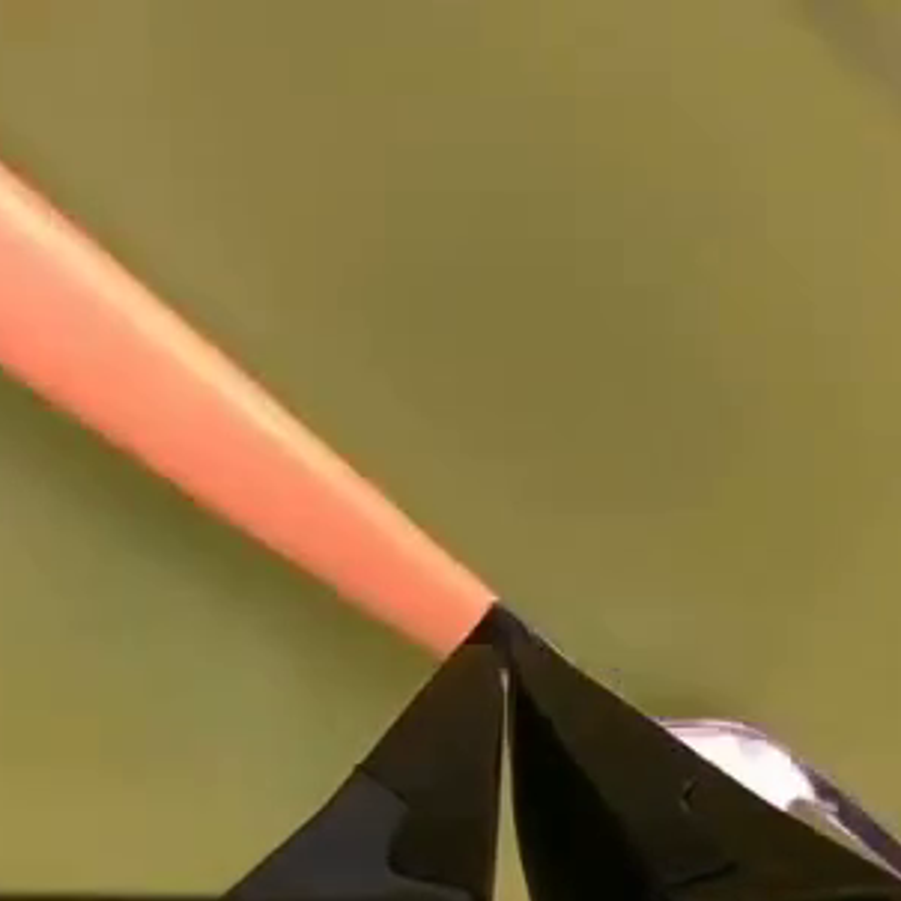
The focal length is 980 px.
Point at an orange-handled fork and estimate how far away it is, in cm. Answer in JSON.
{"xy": [76, 329], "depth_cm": 11.5}
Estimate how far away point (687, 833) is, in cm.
6.6
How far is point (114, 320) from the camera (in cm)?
11.5
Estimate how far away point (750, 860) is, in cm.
6.2
